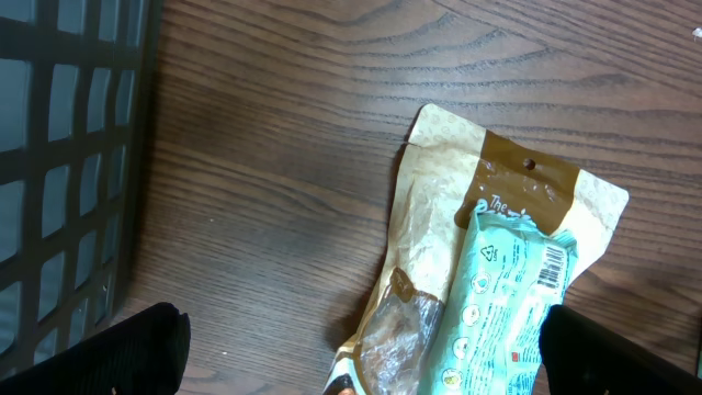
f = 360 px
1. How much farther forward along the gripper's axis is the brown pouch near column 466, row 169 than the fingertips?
Ignoring sideways offset, the brown pouch near column 466, row 169 is ahead of the fingertips along the tool axis by 12.8 centimeters.
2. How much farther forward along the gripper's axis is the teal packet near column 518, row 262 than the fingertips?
Ignoring sideways offset, the teal packet near column 518, row 262 is ahead of the fingertips along the tool axis by 9.7 centimeters.
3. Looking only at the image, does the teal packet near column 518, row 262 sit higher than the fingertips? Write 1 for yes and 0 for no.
1.
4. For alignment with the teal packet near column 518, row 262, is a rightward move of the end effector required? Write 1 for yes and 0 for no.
1
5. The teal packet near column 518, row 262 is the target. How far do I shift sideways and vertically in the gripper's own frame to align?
Aligning the claw with the teal packet near column 518, row 262 in gripper coordinates takes 9.6 centimeters to the right and 5.1 centimeters down.
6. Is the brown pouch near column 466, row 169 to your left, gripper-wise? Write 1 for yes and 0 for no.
0
